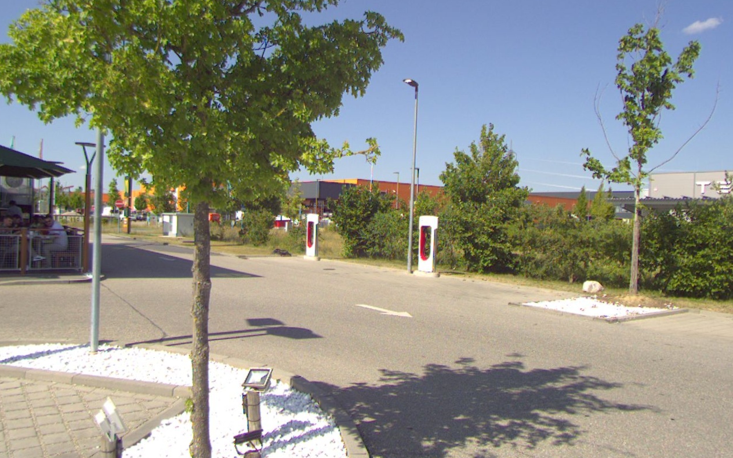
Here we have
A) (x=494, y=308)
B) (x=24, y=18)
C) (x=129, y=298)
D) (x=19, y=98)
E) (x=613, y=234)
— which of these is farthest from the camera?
(x=613, y=234)

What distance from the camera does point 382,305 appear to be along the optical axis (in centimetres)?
1028

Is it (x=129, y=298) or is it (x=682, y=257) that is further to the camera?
(x=682, y=257)

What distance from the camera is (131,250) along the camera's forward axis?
21412mm

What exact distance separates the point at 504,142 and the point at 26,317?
21748 mm

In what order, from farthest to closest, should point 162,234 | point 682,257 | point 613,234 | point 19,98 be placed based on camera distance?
1. point 162,234
2. point 613,234
3. point 682,257
4. point 19,98

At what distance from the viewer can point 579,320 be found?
10209 mm

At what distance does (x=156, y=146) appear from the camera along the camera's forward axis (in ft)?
8.35

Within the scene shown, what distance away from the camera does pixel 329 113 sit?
307 centimetres

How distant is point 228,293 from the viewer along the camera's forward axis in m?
10.7

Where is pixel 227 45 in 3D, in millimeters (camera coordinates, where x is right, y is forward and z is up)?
(-674, 2694, 849)

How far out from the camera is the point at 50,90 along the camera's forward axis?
9.60ft

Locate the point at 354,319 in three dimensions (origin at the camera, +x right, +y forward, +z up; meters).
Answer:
(-0.20, 8.64, -1.31)

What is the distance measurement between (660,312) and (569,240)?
5.43m

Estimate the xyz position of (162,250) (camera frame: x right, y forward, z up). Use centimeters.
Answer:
(-813, 2209, -84)

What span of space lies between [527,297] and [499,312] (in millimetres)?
2622

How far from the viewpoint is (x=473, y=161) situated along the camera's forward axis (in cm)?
2550

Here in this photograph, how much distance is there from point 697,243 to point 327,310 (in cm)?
1008

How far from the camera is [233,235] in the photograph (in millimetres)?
38299

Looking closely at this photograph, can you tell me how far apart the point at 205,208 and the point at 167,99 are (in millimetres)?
604

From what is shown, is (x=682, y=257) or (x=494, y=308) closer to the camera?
(x=494, y=308)

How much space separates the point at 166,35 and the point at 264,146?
2.30ft

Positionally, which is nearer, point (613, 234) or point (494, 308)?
point (494, 308)
